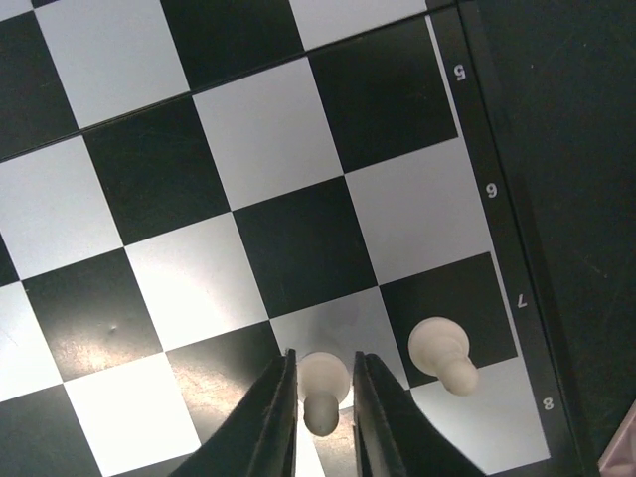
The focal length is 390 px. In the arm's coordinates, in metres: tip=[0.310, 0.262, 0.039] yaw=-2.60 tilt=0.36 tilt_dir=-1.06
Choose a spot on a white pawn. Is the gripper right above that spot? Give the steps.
White pawn: pixel (438, 342)
Going straight down, the gripper lands at: (324, 359)
Offset right in the picture ≈ 0.030 m
Offset up in the picture ≈ 0.007 m
Picture right, in the arm's axes = (cos(yaw), sin(yaw)) = (cos(-2.60), sin(-2.60)) = (-0.857, -0.516)
Picture up, in the arm's axes = (-sin(yaw), cos(yaw)) = (0.516, -0.857)
Move = offset right × picture right + offset up × picture up = 0.030 × (-0.857, -0.516) + 0.007 × (0.516, -0.857) = (-0.022, -0.021) m
New position = tip + move = (0.310, 0.262) + (-0.022, -0.021) = (0.288, 0.241) m
Length of the move = √((-0.022)² + (-0.021)²) = 0.030 m
Lined up (within 0.02 m)? 0.030 ≥ 0.02, so no
